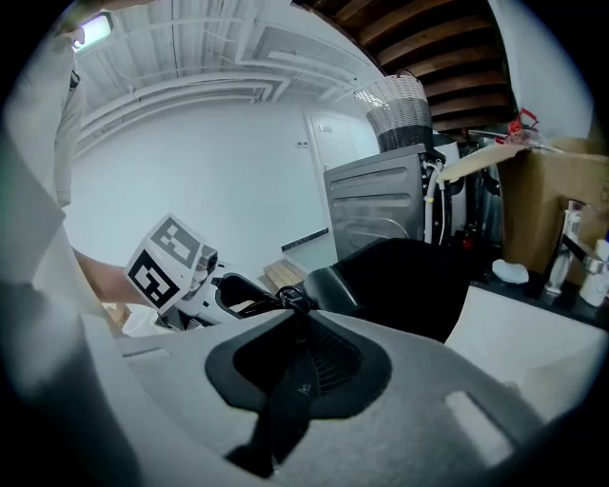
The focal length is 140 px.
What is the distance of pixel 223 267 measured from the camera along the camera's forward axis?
21.3cm

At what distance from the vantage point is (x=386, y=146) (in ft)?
1.990

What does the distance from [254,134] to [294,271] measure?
188.5 cm

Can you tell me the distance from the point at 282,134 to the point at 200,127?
1.113 m

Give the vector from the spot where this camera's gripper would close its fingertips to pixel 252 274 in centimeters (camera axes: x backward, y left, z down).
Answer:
(-185.7, 67.5, 42.4)

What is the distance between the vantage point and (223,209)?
1.633 meters

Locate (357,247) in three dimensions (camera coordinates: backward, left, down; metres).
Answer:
(-0.758, -0.309, 0.038)

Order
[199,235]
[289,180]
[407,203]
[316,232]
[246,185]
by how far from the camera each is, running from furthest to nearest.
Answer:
[316,232], [289,180], [246,185], [407,203], [199,235]

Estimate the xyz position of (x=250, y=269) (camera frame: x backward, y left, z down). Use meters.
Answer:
(-1.938, 0.699, 0.404)

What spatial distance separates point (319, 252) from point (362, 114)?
10.709 ft

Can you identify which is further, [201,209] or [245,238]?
[245,238]

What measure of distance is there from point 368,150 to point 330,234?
2.146 metres

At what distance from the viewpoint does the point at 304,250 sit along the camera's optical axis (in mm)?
2129

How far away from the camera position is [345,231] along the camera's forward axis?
2.597ft

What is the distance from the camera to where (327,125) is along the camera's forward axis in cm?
214.8

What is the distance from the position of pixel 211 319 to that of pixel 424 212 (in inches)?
24.77

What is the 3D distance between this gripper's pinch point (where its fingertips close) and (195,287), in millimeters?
120

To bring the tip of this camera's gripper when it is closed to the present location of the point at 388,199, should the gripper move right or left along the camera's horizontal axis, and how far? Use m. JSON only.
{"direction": "right", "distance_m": 0.357}

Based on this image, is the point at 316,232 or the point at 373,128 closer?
the point at 373,128

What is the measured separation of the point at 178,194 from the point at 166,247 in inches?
72.97

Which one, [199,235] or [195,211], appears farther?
[195,211]

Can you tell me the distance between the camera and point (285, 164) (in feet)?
6.351

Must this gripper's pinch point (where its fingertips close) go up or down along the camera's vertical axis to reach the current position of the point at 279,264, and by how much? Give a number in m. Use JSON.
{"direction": "down", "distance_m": 0.284}

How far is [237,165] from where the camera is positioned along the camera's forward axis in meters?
1.621

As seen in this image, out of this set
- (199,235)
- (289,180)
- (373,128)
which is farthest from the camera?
(289,180)

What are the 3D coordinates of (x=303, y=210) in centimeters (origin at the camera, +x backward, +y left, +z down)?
(-219.7, -3.5, -46.5)

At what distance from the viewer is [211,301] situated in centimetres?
15.2
